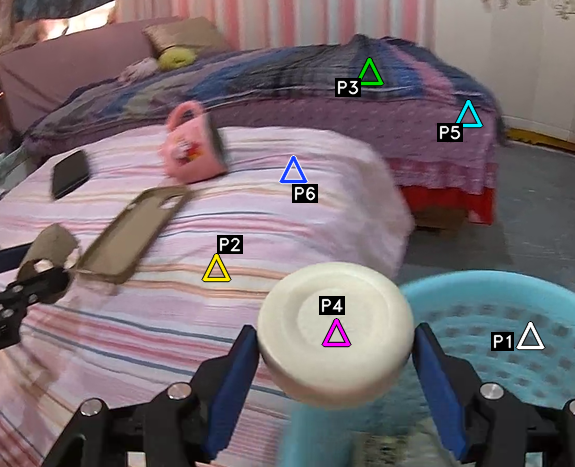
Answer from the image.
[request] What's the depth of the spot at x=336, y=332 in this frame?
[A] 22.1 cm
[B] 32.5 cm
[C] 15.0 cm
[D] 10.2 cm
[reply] D
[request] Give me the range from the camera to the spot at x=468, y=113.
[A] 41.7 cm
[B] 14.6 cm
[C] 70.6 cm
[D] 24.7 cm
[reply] C
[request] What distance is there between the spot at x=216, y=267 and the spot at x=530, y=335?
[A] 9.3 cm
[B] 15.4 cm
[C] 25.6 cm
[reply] C
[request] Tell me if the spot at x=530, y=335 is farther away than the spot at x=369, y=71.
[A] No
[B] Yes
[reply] A
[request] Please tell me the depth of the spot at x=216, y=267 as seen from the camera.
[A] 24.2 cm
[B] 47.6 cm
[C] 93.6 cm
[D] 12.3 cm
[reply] A
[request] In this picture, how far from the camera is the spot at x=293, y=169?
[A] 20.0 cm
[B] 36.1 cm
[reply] B
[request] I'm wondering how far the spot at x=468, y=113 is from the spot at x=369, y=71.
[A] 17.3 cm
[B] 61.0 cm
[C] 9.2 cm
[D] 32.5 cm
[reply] D
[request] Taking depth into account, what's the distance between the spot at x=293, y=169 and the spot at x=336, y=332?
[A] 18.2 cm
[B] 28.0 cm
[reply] B
